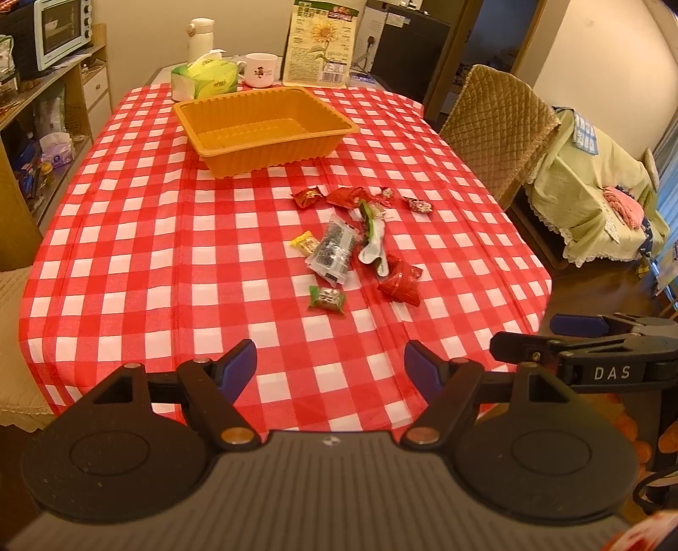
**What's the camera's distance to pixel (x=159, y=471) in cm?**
Around 4.4 centimetres

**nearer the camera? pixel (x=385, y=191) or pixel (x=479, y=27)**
Pixel (x=385, y=191)

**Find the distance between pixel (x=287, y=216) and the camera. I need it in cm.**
Around 42.5 centimetres

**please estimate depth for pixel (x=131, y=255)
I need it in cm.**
Around 33.1 centimetres

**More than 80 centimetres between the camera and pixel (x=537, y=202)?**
Yes

